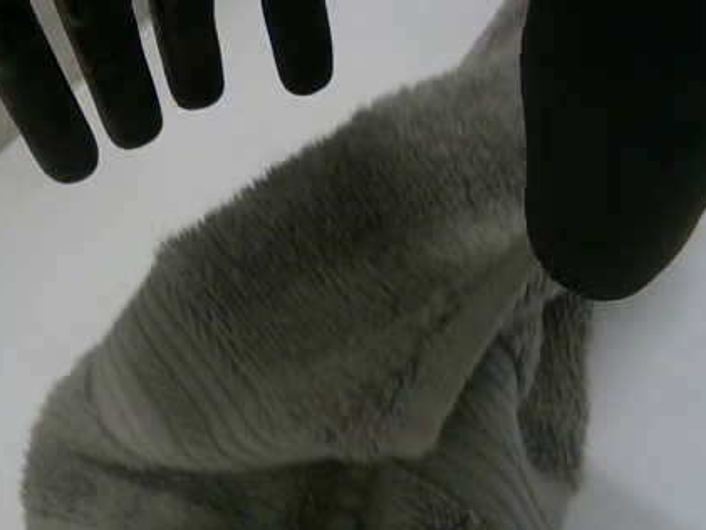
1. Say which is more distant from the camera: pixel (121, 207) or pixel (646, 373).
pixel (121, 207)
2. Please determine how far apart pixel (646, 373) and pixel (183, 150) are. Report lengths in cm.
31.2
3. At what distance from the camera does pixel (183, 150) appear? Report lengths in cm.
42.2
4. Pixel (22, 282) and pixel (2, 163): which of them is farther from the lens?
pixel (2, 163)
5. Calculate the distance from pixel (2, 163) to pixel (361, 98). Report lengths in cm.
42.3
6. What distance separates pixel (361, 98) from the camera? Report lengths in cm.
35.7
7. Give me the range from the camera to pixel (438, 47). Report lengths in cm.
35.3
